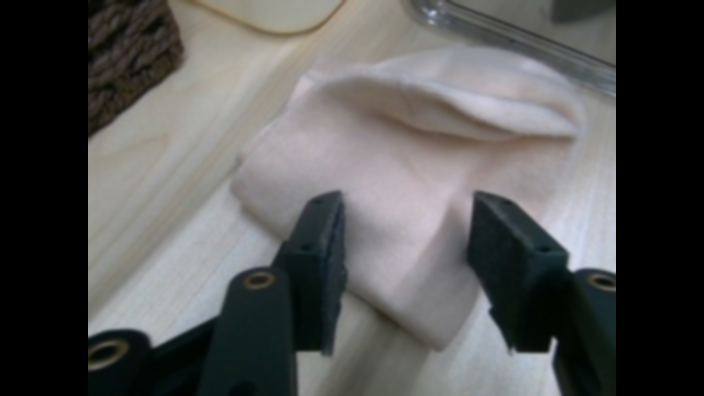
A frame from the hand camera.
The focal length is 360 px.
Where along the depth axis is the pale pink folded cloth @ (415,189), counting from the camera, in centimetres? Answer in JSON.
{"estimate_cm": 10.2}
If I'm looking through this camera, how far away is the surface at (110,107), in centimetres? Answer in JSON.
{"estimate_cm": 13.2}
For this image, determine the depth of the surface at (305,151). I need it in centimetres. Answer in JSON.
{"estimate_cm": 10.3}
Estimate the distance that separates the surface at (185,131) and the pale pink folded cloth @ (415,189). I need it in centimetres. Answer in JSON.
{"estimate_cm": 9.0}
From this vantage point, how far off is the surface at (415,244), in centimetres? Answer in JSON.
{"estimate_cm": 9.7}
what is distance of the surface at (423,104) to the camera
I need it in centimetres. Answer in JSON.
{"estimate_cm": 9.4}
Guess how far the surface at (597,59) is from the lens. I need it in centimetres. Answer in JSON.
{"estimate_cm": 16.1}
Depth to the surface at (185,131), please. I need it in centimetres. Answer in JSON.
{"estimate_cm": 13.7}
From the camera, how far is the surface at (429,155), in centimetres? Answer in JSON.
{"estimate_cm": 10.4}
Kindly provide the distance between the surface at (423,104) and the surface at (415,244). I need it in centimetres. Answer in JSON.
{"estimate_cm": 3.8}
